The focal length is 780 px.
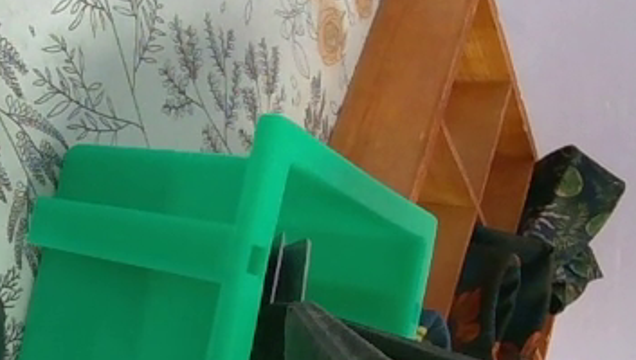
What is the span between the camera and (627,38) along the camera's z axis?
0.568 metres

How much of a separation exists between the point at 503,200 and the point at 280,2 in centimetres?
23.7

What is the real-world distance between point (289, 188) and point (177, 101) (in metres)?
0.083

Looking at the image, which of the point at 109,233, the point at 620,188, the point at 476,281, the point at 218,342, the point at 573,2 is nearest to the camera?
the point at 218,342

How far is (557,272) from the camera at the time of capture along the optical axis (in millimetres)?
524

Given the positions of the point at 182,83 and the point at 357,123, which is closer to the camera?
the point at 182,83

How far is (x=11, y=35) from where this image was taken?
0.205m

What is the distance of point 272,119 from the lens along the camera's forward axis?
18.6 cm

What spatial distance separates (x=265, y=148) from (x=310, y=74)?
0.180 m

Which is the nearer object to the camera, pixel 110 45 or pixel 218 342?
pixel 218 342

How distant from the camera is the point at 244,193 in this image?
0.603ft

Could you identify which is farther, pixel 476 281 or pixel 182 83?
pixel 476 281

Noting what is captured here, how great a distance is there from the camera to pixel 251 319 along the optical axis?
0.181 meters

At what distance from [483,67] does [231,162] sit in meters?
0.297

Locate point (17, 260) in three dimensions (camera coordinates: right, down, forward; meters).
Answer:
(-0.087, 0.023, 0.213)

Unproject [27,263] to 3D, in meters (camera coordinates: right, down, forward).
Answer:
(-0.085, 0.025, 0.217)

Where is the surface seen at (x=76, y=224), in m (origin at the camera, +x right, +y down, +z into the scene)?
(-0.066, 0.012, 0.204)

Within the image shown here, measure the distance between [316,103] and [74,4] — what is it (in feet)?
0.523

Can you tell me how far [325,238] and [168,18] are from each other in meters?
0.094

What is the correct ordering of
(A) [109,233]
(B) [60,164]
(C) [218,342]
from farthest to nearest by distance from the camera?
(B) [60,164]
(A) [109,233]
(C) [218,342]

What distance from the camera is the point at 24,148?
0.212 metres

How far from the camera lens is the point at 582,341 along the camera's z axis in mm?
686

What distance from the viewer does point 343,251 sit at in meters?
0.277
